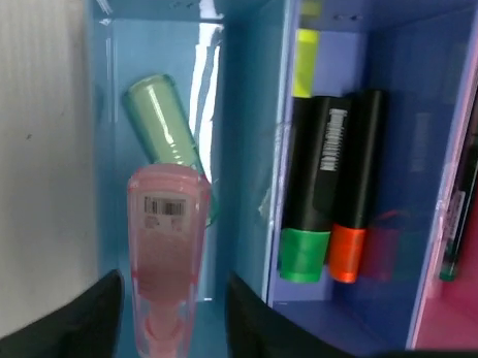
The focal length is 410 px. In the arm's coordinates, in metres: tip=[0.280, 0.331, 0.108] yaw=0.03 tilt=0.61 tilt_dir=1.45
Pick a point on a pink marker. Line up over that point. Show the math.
Pink marker: at (167, 194)
Where the gripper would land: (173, 279)
Gap right in the picture ≈ -0.003 m
Gap up in the picture ≈ 0.036 m
Picture right, in the arm's axes = (cos(yaw), sin(yaw)) = (cos(0.03), sin(0.03)) = (1.000, 0.030)
Picture up, in the arm's axes = (-sin(yaw), cos(yaw)) = (-0.030, 1.000)
Move = gap right × picture right + gap up × picture up = -0.003 × (1.000, 0.030) + 0.036 × (-0.030, 1.000) = (-0.004, 0.036) m
New position = tip + move = (0.280, 0.331) + (-0.004, 0.036) = (0.276, 0.367) m
Distance to move = √((-0.004)² + 0.036²) = 0.036 m
Lined up already (within 0.02 m)? 0.036 ≥ 0.02, so no
